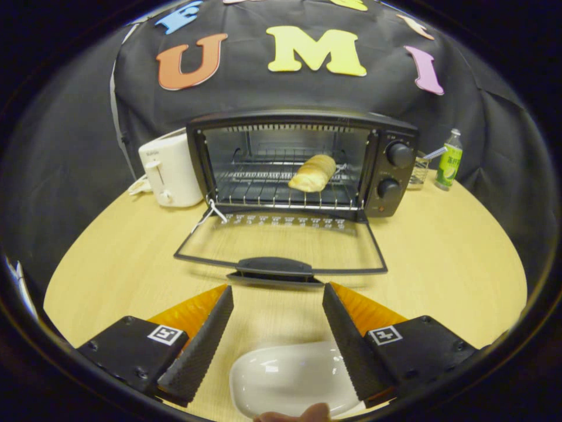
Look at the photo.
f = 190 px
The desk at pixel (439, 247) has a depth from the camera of 0.225 meters.
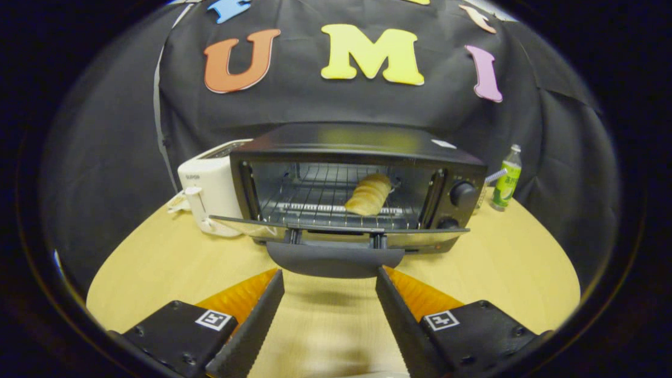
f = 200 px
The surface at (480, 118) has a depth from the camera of 0.542 meters.
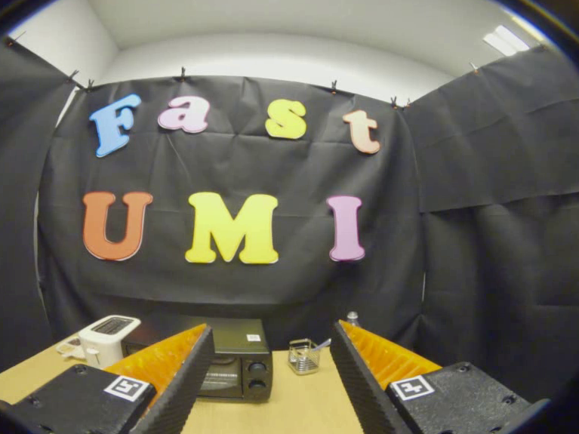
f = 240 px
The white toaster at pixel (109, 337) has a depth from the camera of 0.392 meters.
